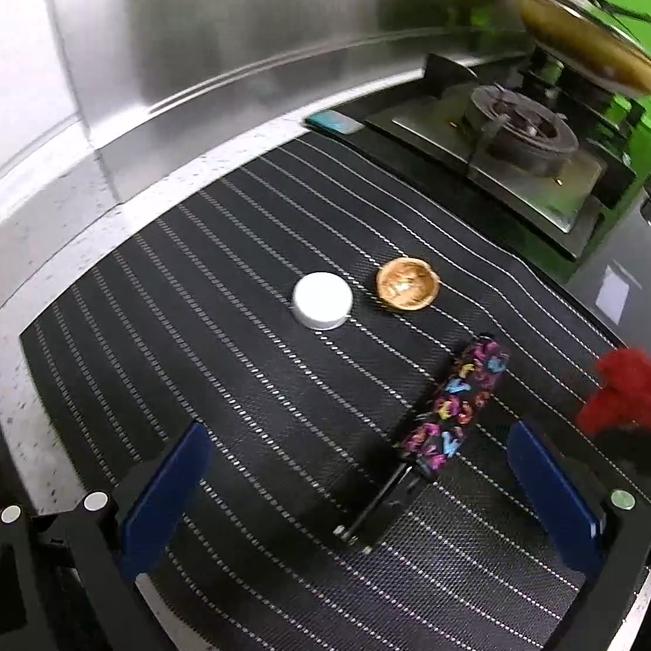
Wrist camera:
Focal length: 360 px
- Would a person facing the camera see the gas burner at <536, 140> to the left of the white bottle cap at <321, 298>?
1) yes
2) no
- 1
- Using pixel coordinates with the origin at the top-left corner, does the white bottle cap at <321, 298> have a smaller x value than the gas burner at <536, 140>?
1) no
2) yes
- 2
